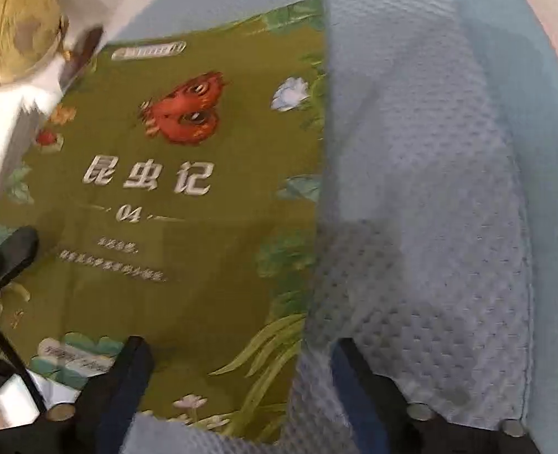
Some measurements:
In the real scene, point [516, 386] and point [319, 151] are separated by 4.9 inches, point to point.
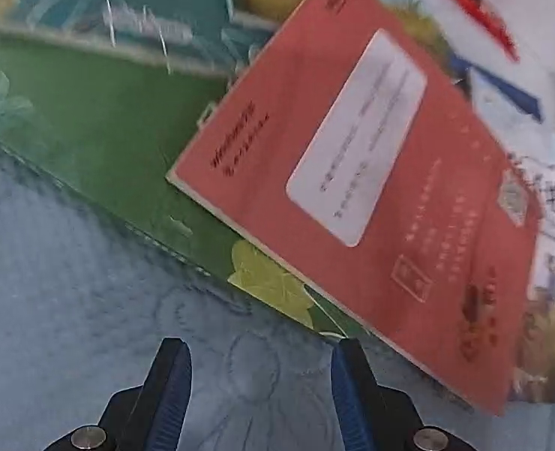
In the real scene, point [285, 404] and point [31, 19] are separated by 7.3 inches, point to point.
